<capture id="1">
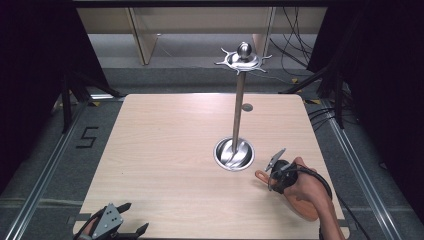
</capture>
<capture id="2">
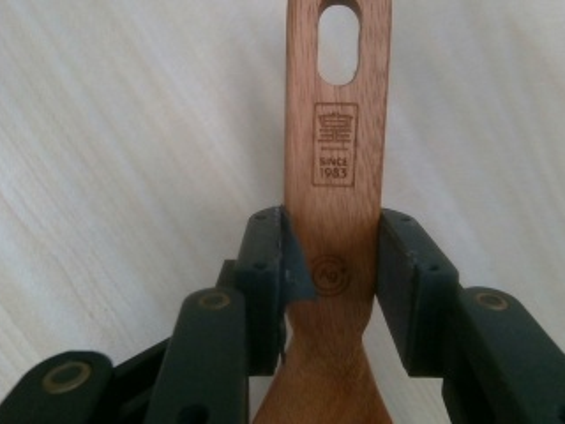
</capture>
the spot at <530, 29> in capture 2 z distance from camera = 5.4 inches
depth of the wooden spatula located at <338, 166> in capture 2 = 3.5 inches
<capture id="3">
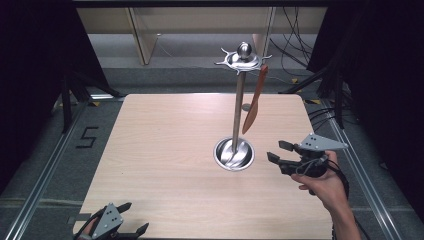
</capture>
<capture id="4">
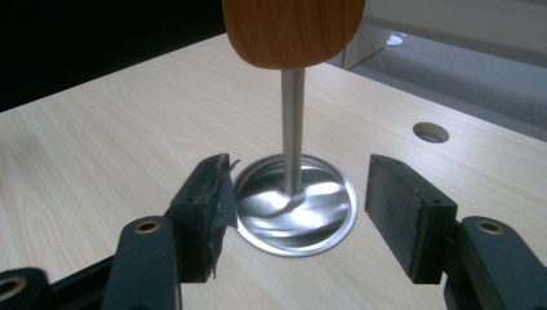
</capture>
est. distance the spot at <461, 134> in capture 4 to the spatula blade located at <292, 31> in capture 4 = 13.6 inches
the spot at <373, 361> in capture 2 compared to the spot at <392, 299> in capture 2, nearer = the spot at <392, 299> in capture 2
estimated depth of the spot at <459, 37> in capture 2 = 5.3 inches
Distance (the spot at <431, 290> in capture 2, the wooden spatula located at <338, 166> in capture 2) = 1.4 inches
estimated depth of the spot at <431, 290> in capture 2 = 2.8 inches
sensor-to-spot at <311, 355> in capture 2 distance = 3.7 inches
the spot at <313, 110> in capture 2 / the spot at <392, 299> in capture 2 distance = 1.8 inches
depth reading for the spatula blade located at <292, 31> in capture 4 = 7.2 inches
